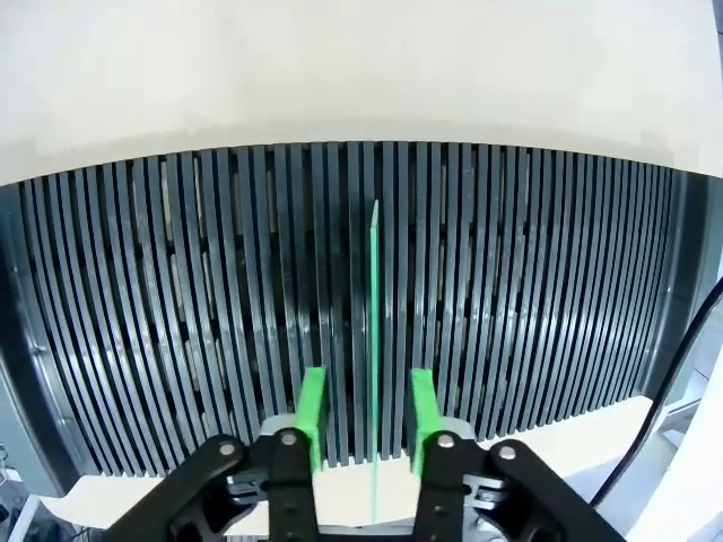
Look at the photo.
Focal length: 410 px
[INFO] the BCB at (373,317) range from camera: 19.1 cm
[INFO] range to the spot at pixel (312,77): 17.7 cm
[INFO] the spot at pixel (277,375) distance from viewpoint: 19.8 cm
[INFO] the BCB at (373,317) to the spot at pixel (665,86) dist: 27.6 cm
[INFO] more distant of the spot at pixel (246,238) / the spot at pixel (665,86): the spot at pixel (665,86)
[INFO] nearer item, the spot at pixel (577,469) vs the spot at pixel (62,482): the spot at pixel (62,482)
